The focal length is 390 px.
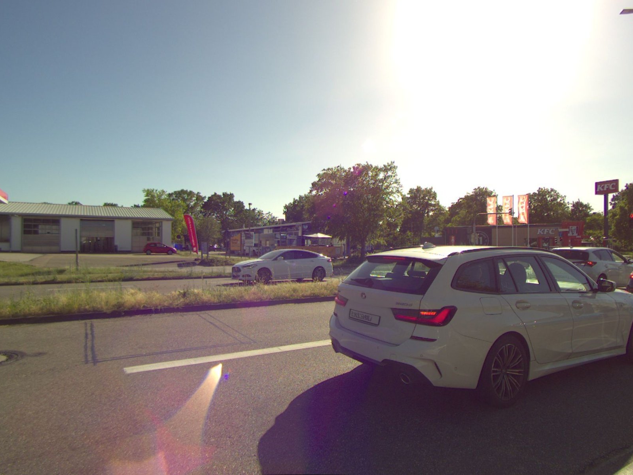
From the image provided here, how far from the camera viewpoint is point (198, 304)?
8.43 metres

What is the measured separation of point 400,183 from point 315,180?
7.60 meters

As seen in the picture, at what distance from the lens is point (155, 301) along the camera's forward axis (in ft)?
26.7

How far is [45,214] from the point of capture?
4736cm

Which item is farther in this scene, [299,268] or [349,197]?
[349,197]

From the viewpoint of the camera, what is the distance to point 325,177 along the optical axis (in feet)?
103

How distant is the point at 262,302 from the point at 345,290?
537cm

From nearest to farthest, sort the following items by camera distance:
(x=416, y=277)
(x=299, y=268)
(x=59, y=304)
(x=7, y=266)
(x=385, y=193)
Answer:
(x=416, y=277)
(x=59, y=304)
(x=299, y=268)
(x=7, y=266)
(x=385, y=193)

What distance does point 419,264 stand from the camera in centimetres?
359

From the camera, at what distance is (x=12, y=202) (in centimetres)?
5050

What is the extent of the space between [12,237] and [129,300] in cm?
4926

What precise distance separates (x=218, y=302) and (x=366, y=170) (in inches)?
976

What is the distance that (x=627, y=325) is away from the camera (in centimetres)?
511

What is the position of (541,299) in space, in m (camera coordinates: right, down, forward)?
(2.30, 0.61, 4.02)

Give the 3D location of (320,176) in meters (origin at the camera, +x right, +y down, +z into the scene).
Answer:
(0.33, -5.20, 34.46)

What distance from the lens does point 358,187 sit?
30935mm

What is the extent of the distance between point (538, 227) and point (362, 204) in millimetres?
53894

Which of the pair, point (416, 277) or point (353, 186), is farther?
point (353, 186)

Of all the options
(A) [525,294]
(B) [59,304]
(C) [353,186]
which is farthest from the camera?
(C) [353,186]

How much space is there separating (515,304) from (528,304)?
22 centimetres

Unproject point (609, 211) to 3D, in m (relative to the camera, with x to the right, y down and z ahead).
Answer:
(46.56, -4.04, 62.70)

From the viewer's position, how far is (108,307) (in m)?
7.56

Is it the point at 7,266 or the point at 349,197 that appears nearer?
the point at 7,266
